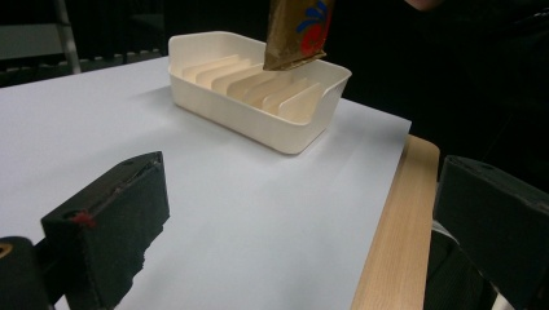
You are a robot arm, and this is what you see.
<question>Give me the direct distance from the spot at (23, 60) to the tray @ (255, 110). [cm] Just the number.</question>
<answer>213.3</answer>
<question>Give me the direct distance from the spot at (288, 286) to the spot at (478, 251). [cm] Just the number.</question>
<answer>16.7</answer>
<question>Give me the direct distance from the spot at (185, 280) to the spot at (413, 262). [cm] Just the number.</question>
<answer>21.1</answer>
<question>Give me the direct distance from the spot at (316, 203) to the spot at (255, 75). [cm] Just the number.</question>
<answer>19.9</answer>
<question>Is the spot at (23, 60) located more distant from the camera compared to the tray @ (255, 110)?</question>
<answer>Yes</answer>
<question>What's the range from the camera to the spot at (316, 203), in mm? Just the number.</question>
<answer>293</answer>
